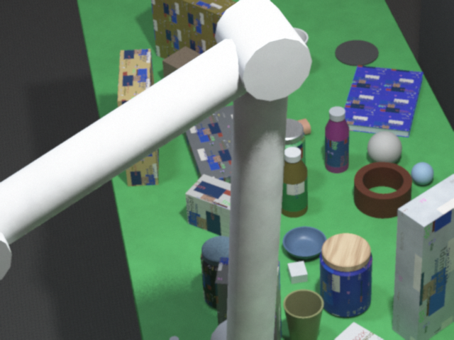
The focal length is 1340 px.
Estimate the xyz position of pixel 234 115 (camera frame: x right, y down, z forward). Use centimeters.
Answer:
(1.0, -7.2, 178.9)

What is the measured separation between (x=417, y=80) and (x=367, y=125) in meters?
0.19

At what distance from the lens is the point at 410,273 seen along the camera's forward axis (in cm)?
214.3

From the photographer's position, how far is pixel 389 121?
267.6 cm

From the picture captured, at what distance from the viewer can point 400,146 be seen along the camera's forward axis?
2.57 meters

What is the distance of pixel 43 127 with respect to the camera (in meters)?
3.98

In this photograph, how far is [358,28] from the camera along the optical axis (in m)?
2.96

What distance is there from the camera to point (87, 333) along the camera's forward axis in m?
3.32

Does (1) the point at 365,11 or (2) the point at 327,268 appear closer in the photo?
(2) the point at 327,268

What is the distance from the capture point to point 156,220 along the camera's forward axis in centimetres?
250.5

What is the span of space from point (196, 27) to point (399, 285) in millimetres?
843

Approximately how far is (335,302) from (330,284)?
0.131 feet

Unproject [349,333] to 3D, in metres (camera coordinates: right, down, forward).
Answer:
(0.198, 0.264, 2.169)

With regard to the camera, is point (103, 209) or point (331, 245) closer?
point (331, 245)

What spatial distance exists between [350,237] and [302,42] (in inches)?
25.45

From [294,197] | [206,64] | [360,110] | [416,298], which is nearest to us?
[206,64]

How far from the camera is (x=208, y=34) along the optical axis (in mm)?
2767
